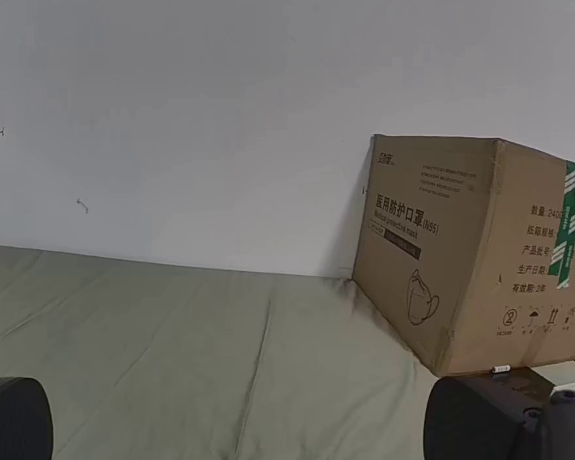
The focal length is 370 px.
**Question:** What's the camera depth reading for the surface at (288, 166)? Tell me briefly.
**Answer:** It's about 1.146 m away.

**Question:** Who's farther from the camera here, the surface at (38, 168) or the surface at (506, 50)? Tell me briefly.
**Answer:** Probably the surface at (506, 50).

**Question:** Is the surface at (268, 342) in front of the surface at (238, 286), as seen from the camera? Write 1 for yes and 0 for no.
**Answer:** 1

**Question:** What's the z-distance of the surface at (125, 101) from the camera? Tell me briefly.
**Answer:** 0.999 m.

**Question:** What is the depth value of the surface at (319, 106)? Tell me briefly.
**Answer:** 1.117 m or so.

